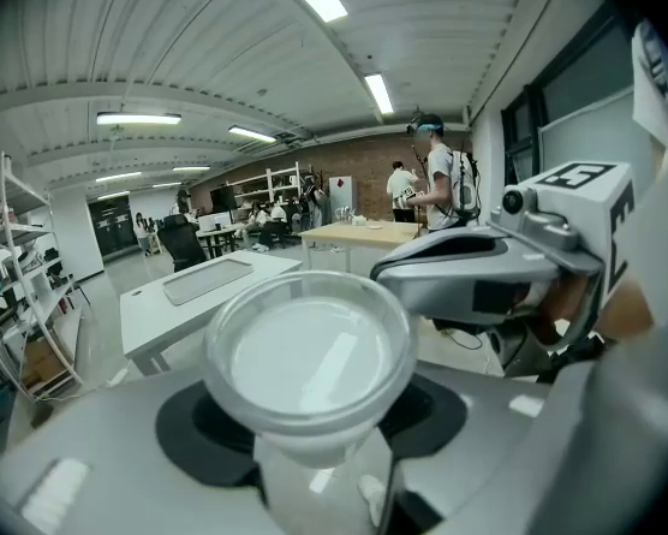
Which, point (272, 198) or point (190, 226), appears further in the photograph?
point (272, 198)

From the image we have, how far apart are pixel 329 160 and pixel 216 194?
300.2cm

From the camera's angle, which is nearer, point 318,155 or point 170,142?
point 170,142

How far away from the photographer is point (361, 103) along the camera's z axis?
2.40 m

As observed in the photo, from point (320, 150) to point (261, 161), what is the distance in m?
1.83

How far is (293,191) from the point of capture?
4.21m

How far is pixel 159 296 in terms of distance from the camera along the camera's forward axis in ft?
1.67

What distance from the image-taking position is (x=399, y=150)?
10.511 ft

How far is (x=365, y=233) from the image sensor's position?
4.454 feet

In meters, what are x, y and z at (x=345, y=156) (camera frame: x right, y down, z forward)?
(0.281, -2.422, 3.618)

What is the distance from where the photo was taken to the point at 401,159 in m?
3.25

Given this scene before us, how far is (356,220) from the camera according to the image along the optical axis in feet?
5.60

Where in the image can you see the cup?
(309, 356)

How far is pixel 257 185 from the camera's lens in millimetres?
4441

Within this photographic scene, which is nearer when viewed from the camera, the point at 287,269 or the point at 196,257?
the point at 287,269

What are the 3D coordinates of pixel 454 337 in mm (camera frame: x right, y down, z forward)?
(904, 516, 1187)

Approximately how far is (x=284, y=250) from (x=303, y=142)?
246.5cm

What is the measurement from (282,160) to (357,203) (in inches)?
90.00
